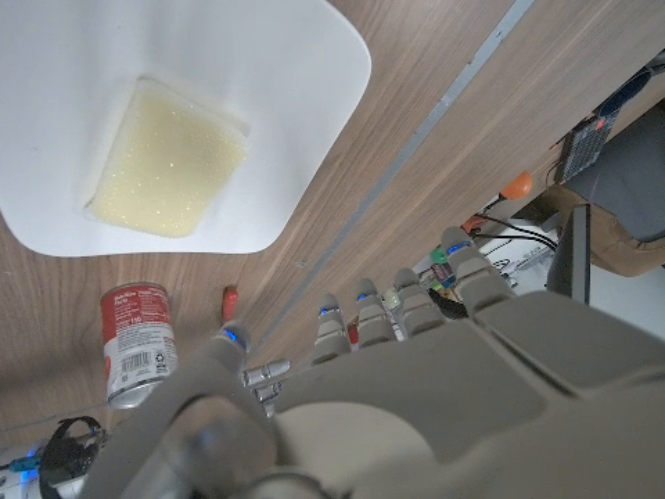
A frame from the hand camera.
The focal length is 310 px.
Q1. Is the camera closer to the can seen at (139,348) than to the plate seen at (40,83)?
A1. No

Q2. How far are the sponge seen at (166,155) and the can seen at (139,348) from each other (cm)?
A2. About 18 centimeters, straight-line.

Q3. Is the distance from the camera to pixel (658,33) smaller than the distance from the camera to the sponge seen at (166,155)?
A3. No

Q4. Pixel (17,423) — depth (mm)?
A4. Pixel (17,423) sits about 443 millimeters away.

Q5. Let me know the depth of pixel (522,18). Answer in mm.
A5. It's 267 millimeters away.

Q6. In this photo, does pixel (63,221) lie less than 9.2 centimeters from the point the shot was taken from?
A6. No

